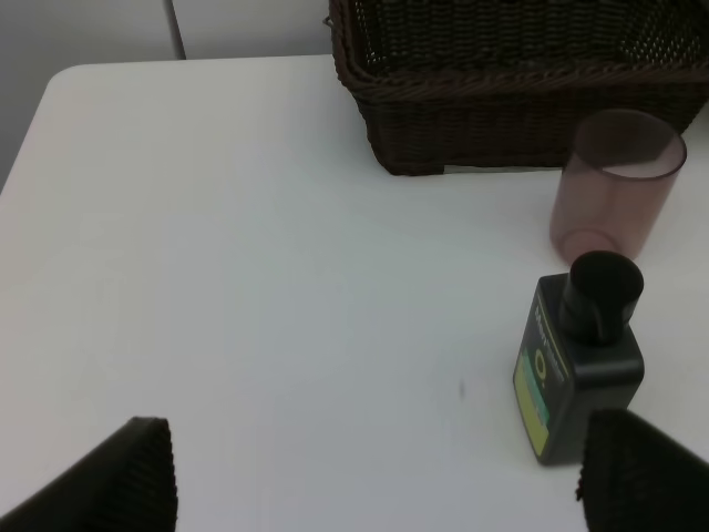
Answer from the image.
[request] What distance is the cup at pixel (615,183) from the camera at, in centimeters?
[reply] 40.9 cm.
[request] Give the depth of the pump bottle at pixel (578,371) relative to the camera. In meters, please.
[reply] 0.314 m.
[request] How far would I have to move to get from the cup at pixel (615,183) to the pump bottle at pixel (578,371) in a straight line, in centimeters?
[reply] 14.7 cm.
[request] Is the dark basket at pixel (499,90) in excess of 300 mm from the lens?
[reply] Yes.
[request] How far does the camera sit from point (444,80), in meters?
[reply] 0.462 m.
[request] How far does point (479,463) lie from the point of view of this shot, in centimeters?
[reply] 38.8 cm.
